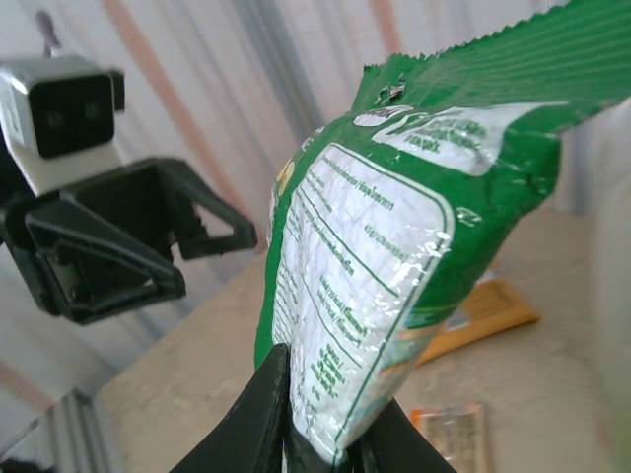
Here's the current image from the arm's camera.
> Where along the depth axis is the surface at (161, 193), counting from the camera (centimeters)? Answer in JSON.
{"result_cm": 23.5}
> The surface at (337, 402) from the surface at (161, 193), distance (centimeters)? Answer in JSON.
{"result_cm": 20.8}
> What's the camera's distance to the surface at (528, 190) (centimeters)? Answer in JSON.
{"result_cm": 4.3}
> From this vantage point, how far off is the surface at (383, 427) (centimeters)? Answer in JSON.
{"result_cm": 6.4}
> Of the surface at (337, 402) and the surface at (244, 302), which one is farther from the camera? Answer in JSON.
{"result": "surface at (244, 302)"}
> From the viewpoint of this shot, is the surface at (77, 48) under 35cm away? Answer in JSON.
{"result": false}
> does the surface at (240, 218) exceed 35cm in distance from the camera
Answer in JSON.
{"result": false}
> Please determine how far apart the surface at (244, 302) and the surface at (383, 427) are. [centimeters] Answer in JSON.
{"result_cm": 70.6}
